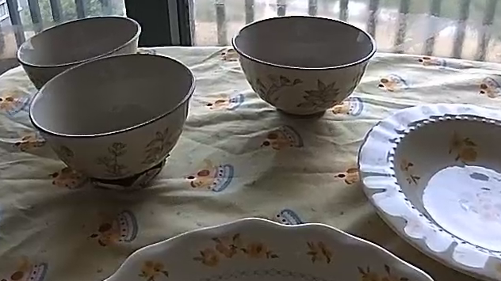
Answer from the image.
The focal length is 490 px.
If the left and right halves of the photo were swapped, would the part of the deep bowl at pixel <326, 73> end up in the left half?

yes

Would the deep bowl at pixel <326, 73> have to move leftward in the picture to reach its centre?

yes

